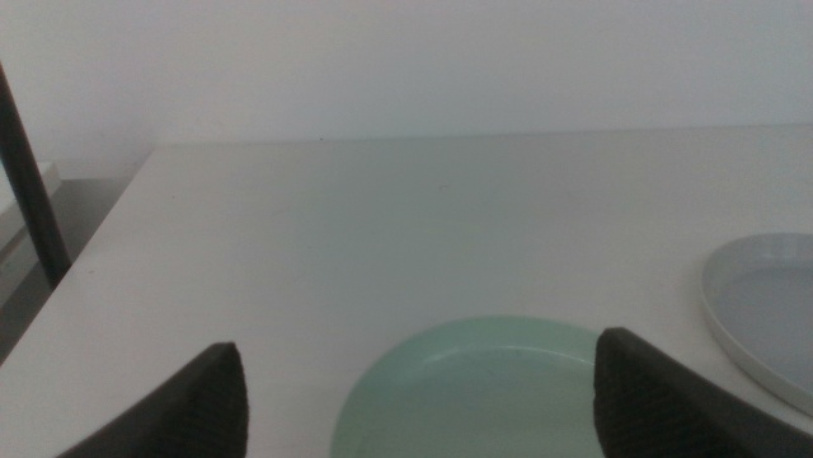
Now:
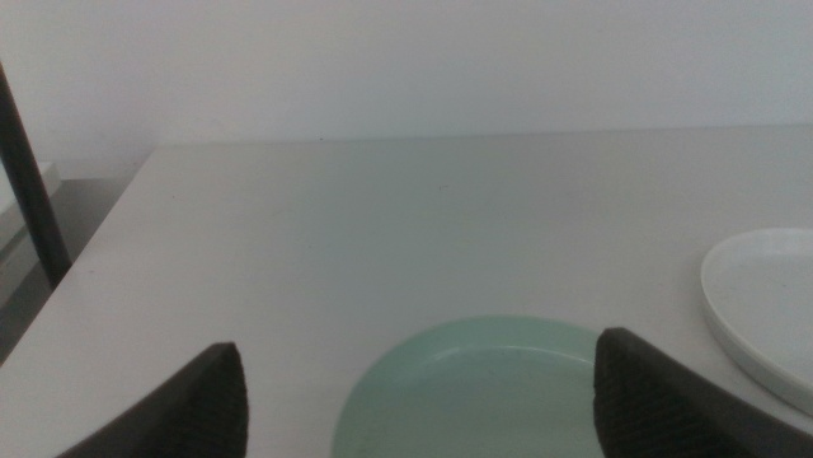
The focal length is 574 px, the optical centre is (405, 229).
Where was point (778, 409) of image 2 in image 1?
[778, 410]
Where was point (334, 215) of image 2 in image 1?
[334, 216]
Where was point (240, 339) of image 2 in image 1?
[240, 339]
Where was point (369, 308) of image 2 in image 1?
[368, 308]
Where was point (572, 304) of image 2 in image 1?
[572, 305]
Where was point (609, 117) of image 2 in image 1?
[609, 119]
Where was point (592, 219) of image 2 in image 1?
[592, 220]
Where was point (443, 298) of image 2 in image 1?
[444, 298]
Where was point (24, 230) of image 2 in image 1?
[24, 230]
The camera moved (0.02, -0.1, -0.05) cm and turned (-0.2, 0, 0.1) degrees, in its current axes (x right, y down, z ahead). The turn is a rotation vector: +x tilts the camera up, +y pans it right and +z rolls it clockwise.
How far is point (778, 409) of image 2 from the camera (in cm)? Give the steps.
Match in image 1: (778, 410)
Lens distortion: small
Without the rotation = (778, 410) rotated by (0.2, 0, -0.1) degrees = (778, 407)
Disparity in y = 407 − 409 = -2 px, too small to triangulate
Estimated depth ≈ 30.2 cm
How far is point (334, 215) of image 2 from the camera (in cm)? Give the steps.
Match in image 1: (334, 216)
Lens distortion: small
Without the rotation = (334, 216) rotated by (0.2, 0, -0.1) degrees = (334, 214)
Disparity in y = 214 − 215 = -1 px, too small to triangulate
Estimated depth ≈ 48.2 cm
